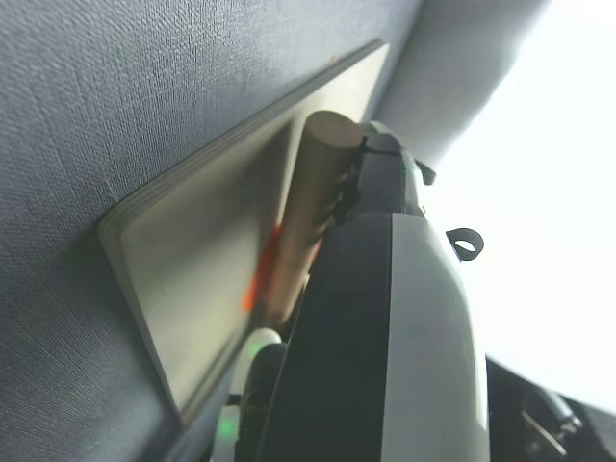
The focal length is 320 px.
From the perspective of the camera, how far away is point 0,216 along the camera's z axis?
0.059 metres

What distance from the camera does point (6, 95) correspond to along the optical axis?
0.050m

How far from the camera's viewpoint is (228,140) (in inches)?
4.44

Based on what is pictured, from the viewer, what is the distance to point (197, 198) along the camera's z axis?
0.109m

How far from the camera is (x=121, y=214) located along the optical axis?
0.279 ft
